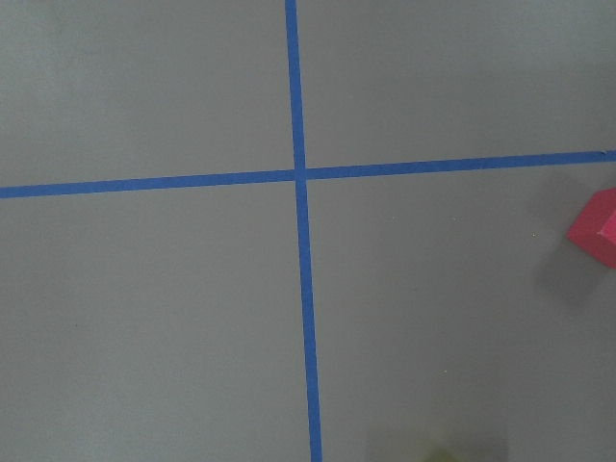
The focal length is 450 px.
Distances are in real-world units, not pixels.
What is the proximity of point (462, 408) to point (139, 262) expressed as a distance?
0.314 metres

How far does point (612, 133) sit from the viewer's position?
1.287 ft

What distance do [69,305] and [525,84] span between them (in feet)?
1.482

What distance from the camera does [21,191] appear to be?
0.404 m

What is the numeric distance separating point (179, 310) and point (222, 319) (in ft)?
0.130

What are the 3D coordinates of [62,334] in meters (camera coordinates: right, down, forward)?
(-0.221, 0.091, 0.401)

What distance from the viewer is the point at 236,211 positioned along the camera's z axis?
0.399 meters

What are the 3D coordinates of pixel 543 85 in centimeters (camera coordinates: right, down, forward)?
(20.8, -13.1, 39.5)

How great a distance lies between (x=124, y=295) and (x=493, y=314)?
0.327 metres

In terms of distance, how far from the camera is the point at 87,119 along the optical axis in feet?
1.326

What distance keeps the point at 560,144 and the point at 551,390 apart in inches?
8.49

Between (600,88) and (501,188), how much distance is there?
12.5 cm

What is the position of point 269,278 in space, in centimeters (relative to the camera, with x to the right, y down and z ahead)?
(-3.4, 4.1, 39.7)

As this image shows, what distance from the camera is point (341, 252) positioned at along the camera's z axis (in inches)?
15.60

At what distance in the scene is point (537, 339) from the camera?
0.391m

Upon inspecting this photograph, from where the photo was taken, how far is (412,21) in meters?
0.399

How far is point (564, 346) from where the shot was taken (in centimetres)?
39.0

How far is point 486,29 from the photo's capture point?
0.397m
